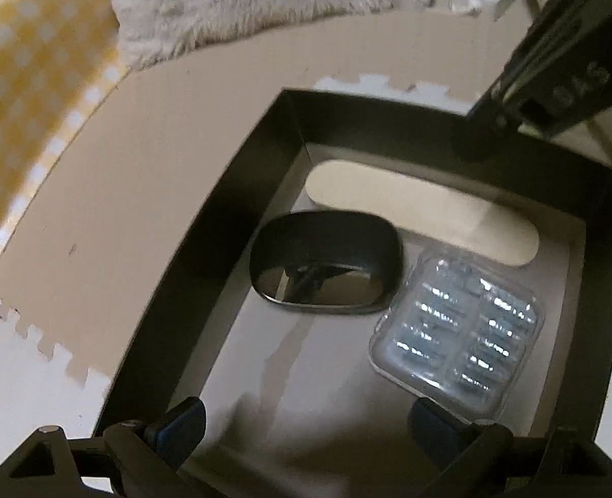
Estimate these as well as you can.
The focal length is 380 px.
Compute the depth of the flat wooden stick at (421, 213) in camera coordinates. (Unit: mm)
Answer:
197 mm
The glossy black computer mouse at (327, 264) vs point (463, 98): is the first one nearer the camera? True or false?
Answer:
true
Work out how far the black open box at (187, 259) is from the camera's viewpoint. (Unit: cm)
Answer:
16.5 cm
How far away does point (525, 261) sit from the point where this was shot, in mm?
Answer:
172 mm
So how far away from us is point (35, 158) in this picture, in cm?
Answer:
34.5 cm
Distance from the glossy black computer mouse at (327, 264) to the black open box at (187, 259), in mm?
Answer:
65 mm
